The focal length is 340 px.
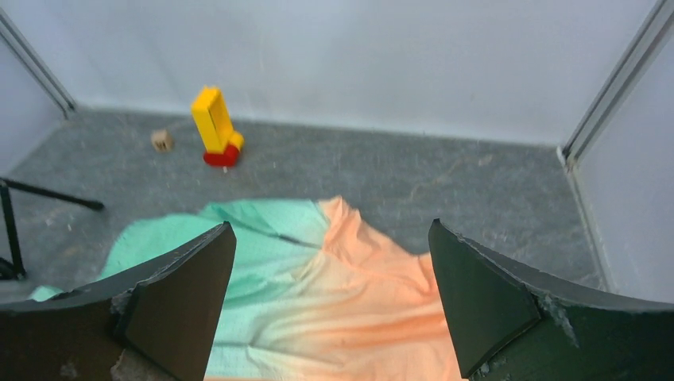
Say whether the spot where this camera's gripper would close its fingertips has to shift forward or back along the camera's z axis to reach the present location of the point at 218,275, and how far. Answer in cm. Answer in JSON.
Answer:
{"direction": "back", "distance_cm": 2.2}

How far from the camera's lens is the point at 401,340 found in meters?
0.443

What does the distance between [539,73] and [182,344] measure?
0.682m

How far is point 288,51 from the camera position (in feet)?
2.157

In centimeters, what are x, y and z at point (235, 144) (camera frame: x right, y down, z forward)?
(-19.8, -9.3, 68.2)

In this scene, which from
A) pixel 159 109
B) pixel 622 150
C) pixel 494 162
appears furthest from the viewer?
pixel 159 109

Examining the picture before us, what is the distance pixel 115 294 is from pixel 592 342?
91 millimetres

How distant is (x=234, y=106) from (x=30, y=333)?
0.792m

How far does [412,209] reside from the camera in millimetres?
592

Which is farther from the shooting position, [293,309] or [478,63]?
[478,63]

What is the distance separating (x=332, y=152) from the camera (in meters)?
0.696

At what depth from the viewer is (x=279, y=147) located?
2.353ft

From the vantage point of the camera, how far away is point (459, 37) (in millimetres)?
574

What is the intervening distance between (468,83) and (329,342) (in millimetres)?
507

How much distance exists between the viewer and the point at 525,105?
0.644 metres

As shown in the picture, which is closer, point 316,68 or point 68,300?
point 68,300

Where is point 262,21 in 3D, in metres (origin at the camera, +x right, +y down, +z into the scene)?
(-0.131, -0.310, 0.619)

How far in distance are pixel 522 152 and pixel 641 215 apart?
229 mm

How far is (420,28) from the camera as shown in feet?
1.886

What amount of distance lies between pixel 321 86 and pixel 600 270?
1.876 ft

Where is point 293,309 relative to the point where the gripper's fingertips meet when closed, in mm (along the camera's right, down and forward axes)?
(-55, 144, 320)

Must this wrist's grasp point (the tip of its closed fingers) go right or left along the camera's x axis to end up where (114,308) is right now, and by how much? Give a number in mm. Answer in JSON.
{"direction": "left", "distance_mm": 43}

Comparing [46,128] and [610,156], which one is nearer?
[610,156]

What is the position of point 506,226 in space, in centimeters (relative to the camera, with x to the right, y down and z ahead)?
(28.1, 5.7, 56.0)

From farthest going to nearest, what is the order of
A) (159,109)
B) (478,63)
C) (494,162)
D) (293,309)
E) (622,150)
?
(159,109) → (494,162) → (478,63) → (622,150) → (293,309)

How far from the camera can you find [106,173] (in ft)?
2.300

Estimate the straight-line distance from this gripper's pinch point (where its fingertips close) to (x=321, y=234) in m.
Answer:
0.401
